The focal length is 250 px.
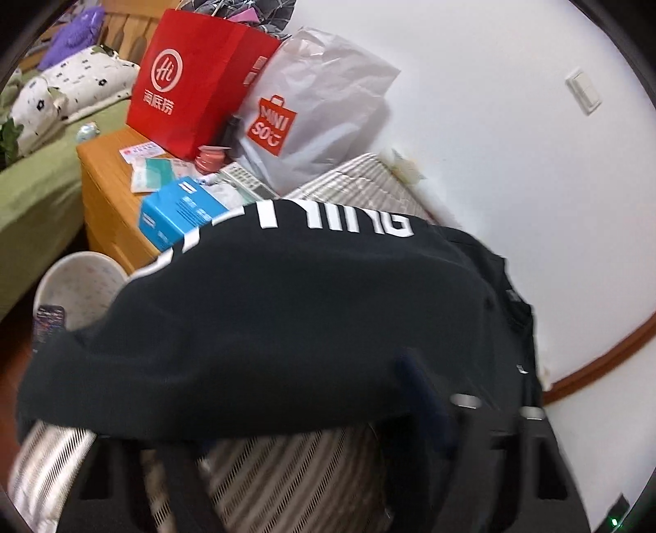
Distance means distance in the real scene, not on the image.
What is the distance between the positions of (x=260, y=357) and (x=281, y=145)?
372 mm

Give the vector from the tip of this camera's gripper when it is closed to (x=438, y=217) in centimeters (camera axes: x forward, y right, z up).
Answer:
(33.4, 23.5, 15.9)

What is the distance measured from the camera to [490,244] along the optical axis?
0.45 meters

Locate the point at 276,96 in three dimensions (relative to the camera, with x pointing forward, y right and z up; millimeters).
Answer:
(313, -71, 281)

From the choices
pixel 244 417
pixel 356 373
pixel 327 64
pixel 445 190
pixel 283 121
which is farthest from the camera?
pixel 445 190

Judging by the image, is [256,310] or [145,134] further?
[145,134]

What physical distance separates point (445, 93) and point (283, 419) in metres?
0.53

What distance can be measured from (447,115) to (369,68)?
181 millimetres

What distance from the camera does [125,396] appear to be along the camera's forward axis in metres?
0.05

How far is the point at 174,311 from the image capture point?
0.08 metres

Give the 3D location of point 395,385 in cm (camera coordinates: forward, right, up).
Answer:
(9.7, 3.1, -4.5)

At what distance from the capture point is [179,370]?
7.0 centimetres

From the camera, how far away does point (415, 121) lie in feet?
1.28

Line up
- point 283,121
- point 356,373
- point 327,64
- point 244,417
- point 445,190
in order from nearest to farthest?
point 244,417, point 356,373, point 327,64, point 283,121, point 445,190

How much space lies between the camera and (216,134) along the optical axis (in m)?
0.35

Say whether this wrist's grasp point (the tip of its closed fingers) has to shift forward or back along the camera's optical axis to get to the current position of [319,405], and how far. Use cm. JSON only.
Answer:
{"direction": "back", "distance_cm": 4.8}

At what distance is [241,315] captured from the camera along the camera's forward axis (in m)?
0.09

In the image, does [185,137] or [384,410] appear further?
[185,137]

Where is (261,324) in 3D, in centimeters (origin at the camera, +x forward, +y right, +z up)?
(9.6, -2.4, -1.8)

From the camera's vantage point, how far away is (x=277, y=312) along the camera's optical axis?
0.10 m

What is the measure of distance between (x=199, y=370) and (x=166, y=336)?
0.77 inches

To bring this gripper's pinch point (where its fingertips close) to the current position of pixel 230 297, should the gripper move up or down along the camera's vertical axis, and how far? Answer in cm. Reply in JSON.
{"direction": "up", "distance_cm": 2.7}

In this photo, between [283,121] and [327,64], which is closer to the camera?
[327,64]

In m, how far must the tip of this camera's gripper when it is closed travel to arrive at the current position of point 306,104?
0.35

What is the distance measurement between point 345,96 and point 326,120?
2.02 inches

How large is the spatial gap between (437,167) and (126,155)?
53.6 cm

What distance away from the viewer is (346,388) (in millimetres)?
90
